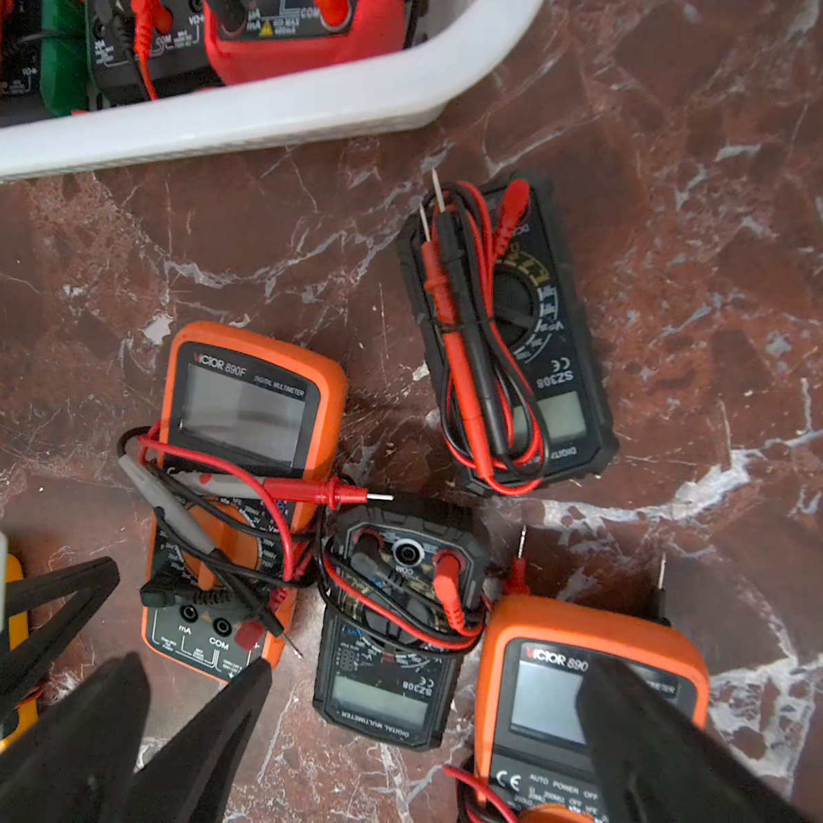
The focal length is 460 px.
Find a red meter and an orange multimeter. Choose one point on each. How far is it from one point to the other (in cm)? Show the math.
Red meter: at (276, 38), depth ~ 16.8 cm
Orange multimeter: at (253, 392), depth ~ 20.2 cm
Gap across the image ~ 12.0 cm
Depth gap = 20.2 - 16.8 = 3.4 cm
Distance = sqrt(gap across the image**2 + depth gap**2) = sqrt(12.0**2 + 3.4**2) = 12.5 cm
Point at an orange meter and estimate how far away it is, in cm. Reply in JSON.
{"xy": [546, 638], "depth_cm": 18.4}
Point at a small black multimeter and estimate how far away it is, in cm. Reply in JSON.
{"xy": [385, 687], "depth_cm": 21.7}
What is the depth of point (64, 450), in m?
0.30
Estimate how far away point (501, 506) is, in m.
0.23
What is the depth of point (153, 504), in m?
0.20
